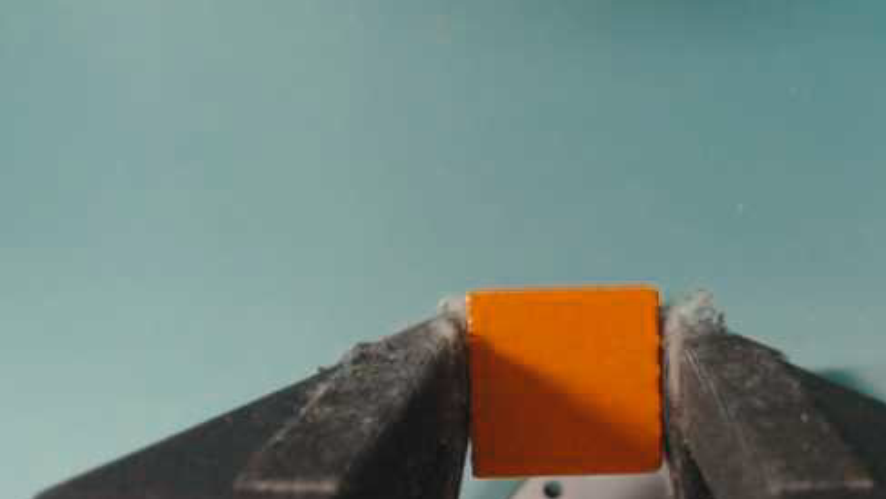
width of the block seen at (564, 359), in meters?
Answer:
0.024 m
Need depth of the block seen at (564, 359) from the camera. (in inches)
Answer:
6.1 in
